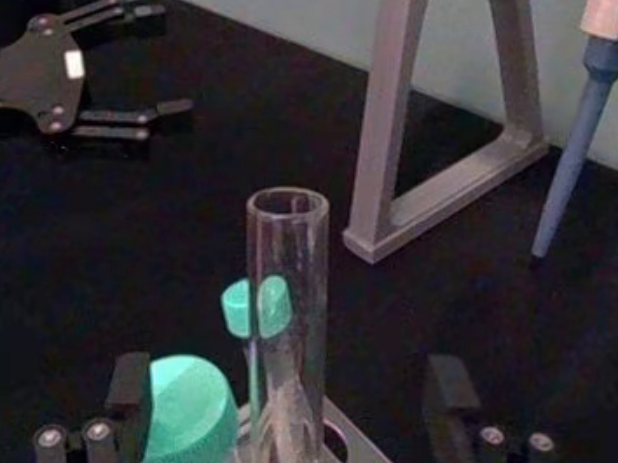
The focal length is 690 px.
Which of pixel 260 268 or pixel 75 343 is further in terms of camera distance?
pixel 75 343

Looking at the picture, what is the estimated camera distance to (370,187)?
388 mm

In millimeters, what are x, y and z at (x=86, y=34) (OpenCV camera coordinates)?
(-126, -111, 371)

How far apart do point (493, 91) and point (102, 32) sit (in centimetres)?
29.3

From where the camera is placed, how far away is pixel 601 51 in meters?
0.245

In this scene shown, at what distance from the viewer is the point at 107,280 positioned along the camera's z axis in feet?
1.355

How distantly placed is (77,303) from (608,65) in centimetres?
30.3

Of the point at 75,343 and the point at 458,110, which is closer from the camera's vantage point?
the point at 75,343

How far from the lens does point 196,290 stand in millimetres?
400

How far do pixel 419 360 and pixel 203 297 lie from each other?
0.125 meters

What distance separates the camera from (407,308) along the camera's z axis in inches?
14.91

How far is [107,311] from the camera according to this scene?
0.391m

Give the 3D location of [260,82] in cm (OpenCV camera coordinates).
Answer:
(-4.3, -13.3, 60.7)

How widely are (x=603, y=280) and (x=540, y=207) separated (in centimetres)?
6.9

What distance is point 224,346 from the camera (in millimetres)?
364

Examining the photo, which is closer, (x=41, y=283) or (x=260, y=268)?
(x=260, y=268)

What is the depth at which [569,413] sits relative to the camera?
32.0cm
